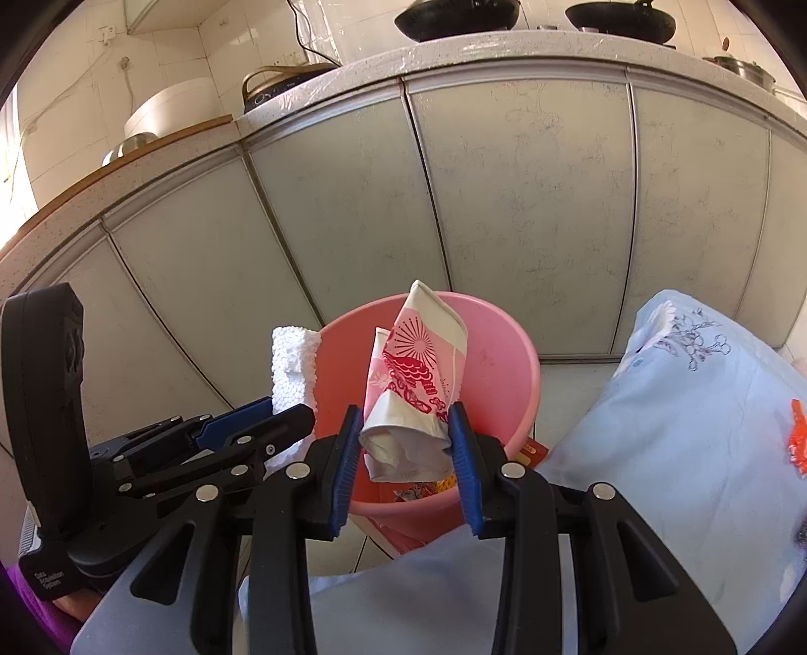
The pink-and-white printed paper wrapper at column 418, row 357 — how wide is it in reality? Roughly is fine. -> Looks like 4 centimeters.
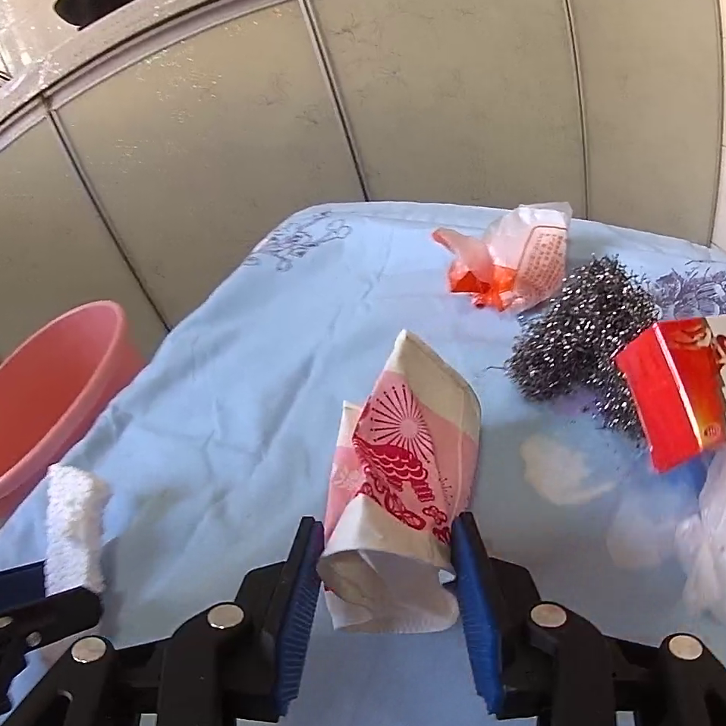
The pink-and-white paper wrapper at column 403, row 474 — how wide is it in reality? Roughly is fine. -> Looks like 4 centimeters.
